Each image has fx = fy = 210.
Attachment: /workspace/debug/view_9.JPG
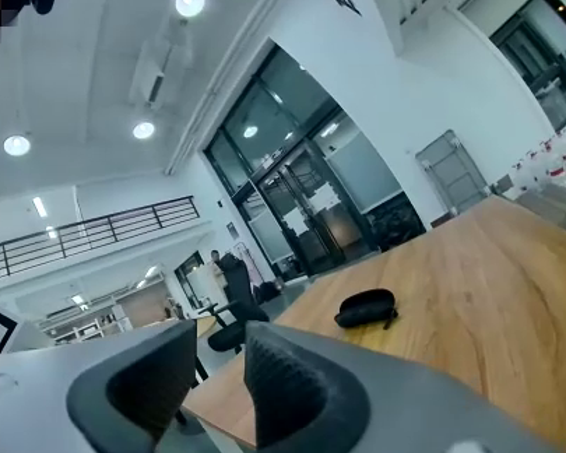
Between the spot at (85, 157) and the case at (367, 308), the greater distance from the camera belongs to the spot at (85, 157).
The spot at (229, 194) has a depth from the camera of four hundred eighty-eight centimetres.
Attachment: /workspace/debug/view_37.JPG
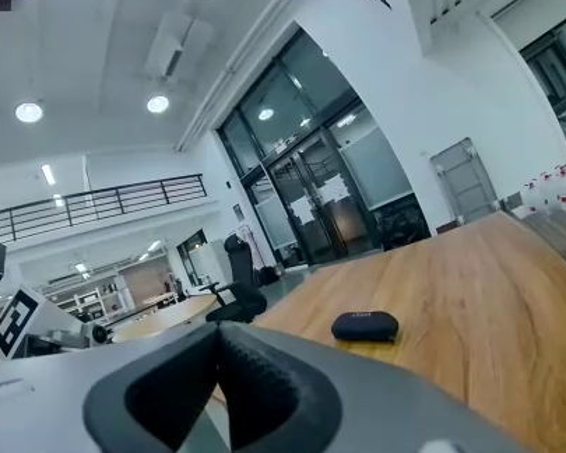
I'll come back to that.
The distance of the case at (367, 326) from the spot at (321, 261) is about three hundred ninety-nine centimetres.
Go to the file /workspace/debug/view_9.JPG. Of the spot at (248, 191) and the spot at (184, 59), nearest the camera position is the spot at (184, 59).
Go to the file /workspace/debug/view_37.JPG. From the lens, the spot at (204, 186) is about five hundred nine centimetres away.
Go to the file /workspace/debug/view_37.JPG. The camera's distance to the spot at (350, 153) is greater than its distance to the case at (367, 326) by three hundred eight centimetres.
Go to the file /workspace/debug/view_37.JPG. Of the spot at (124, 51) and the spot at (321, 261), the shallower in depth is the spot at (124, 51).
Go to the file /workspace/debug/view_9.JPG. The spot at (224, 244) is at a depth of four hundred ninety-six centimetres.
